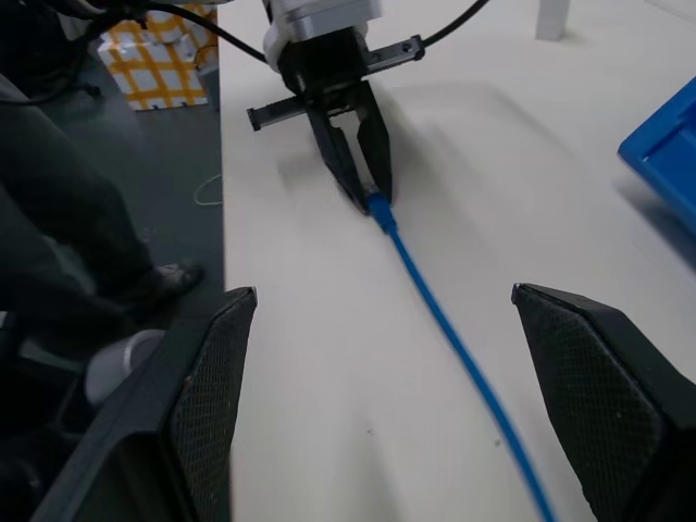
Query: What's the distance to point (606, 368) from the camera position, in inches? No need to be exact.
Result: ~3 in.
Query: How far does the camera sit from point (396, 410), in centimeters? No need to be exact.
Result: ~18 cm.
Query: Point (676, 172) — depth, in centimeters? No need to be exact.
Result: ~19 cm.
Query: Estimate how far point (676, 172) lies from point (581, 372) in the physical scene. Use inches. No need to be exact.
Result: ~7 in.
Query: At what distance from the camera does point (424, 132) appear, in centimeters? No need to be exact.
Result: ~30 cm.
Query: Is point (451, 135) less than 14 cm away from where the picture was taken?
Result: No.
